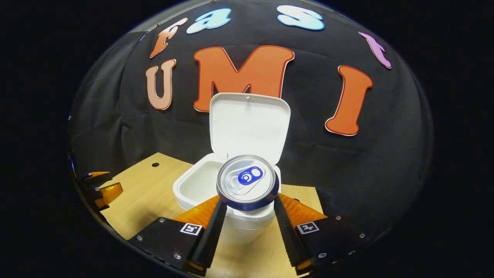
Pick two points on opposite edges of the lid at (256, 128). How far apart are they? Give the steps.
Actual span ≈ 18.4 cm
Edge pixels: (209, 122), (287, 132)
Span in pixels = √((287 - 209)² + (132 - 122)²) = 79 px
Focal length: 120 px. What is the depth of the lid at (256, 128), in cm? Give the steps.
Distance = focal length · actual span / span in pixels = 120 · 18.4 / 79 = 27.9 cm
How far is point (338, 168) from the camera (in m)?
0.427
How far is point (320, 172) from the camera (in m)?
0.469
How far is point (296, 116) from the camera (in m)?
0.371
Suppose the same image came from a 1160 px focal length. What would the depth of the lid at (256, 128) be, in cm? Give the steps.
Distance = focal length · actual span / span in pixels = 1160 · 18.4 / 79 = 270.2 cm
